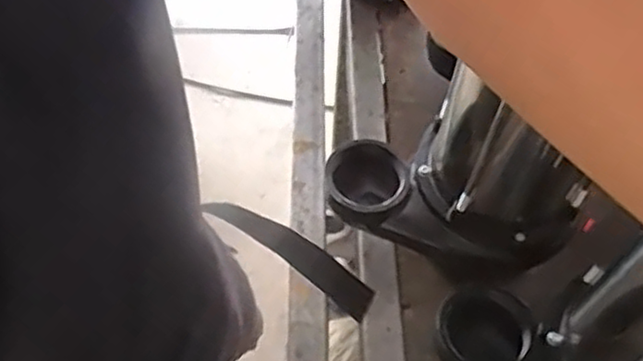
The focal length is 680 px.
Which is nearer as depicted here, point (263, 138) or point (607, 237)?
point (607, 237)

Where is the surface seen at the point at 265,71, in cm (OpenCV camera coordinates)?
(-14.1, -27.6, 171.9)

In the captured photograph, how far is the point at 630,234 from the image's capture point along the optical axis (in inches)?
25.87

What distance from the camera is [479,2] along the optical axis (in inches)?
9.94

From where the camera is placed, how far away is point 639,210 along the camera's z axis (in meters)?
0.243

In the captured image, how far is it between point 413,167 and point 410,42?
23.9 centimetres

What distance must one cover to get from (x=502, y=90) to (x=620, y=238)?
0.455 m

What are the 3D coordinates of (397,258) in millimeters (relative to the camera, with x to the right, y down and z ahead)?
(73, 75, 668)

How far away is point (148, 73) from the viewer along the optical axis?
288 mm

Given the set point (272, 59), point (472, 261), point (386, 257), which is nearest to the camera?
point (472, 261)

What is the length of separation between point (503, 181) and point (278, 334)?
99.9cm

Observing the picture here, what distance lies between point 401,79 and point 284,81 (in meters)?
0.915

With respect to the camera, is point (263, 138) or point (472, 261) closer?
point (472, 261)

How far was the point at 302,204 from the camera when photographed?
2.311 feet

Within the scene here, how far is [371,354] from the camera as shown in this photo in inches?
24.83

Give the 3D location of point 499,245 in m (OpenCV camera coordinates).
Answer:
(0.150, 0.055, 0.589)

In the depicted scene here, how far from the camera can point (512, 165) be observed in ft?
1.861

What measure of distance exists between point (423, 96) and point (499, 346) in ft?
1.115

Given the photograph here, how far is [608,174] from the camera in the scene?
0.246 m

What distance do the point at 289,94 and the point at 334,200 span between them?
114.1cm

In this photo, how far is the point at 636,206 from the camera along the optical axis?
243 millimetres

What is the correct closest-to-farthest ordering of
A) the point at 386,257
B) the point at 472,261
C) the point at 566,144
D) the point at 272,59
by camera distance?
1. the point at 566,144
2. the point at 472,261
3. the point at 386,257
4. the point at 272,59

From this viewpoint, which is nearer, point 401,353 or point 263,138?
point 401,353
